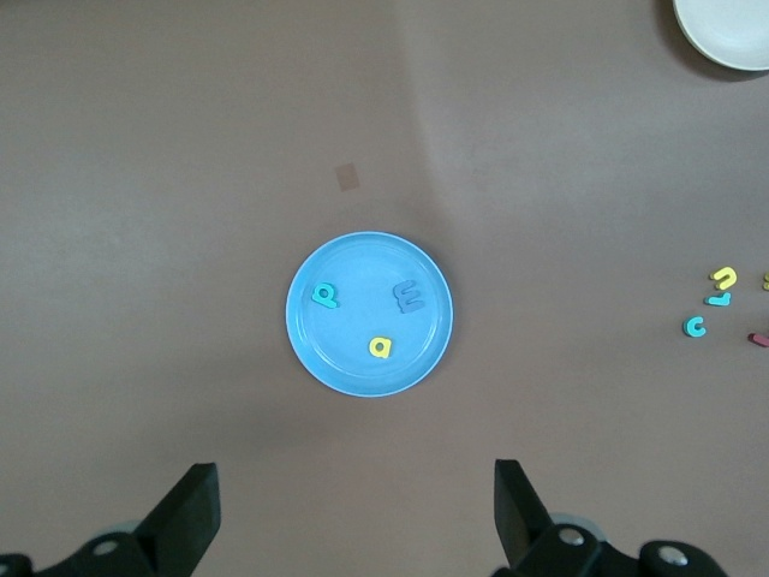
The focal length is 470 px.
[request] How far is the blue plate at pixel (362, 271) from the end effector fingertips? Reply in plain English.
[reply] I'd put it at 412 mm.
